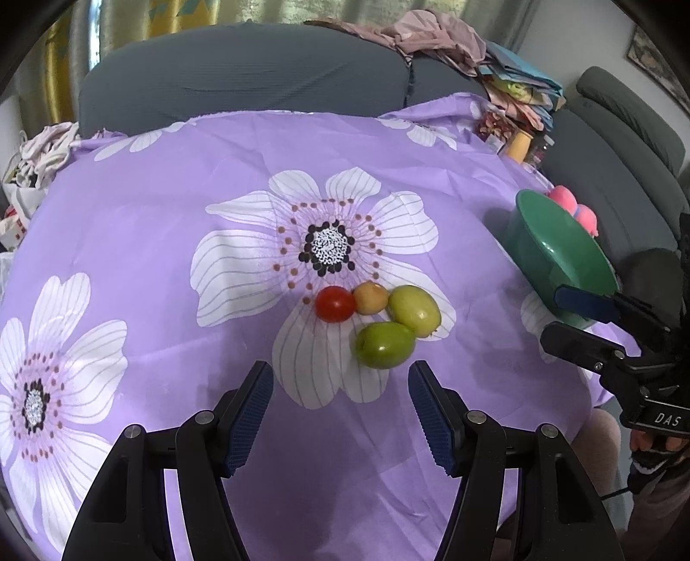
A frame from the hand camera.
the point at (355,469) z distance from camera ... 5.3 inches.
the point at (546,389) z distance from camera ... 7.2 inches.
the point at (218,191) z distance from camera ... 9.5 inches.
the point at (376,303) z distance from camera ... 7.7 inches.
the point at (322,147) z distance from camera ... 13.0 inches.
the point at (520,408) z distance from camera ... 6.7 inches.
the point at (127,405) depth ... 4.7 inches.
